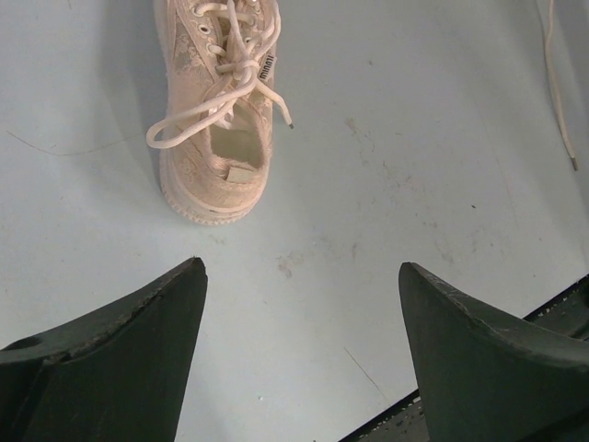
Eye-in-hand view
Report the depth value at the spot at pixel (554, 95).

20 in from the camera.

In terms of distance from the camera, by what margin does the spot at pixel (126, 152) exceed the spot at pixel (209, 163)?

It's 2 in deeper.

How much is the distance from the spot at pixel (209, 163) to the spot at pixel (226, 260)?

It comes to 4 in.

